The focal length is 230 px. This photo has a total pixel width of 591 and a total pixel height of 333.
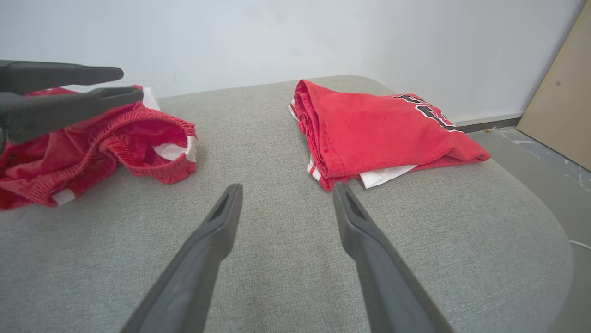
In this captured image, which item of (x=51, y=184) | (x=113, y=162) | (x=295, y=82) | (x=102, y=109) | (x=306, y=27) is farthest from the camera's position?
(x=306, y=27)

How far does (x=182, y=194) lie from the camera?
0.754 feet

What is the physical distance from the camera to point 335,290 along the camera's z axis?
0.561 ft

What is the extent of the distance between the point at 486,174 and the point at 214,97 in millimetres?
426

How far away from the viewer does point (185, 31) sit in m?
0.529

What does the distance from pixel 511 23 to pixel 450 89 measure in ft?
0.785

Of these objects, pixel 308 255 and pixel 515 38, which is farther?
pixel 515 38

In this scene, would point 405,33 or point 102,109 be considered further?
point 405,33

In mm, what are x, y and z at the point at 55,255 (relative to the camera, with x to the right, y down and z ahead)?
(-214, 63, 188)

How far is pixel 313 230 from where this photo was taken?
0.667ft

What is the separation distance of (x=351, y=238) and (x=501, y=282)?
18.1 cm

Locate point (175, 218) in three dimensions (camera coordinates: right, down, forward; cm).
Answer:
(-11.5, 3.2, 21.2)

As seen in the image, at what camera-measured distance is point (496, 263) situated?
0.184 m

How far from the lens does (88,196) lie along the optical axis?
0.230 m

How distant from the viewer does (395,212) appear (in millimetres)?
215

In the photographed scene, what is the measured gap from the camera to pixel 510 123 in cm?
86.9

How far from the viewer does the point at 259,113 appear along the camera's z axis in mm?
345

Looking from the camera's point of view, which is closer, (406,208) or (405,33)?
(406,208)

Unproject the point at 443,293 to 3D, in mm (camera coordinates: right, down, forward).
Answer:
(114, 84, 169)

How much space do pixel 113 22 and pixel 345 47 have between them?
1.873 feet

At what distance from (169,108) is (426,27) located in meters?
0.705

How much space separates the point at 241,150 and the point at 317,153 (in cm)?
9.9

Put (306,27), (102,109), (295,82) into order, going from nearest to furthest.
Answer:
(102,109) → (295,82) → (306,27)
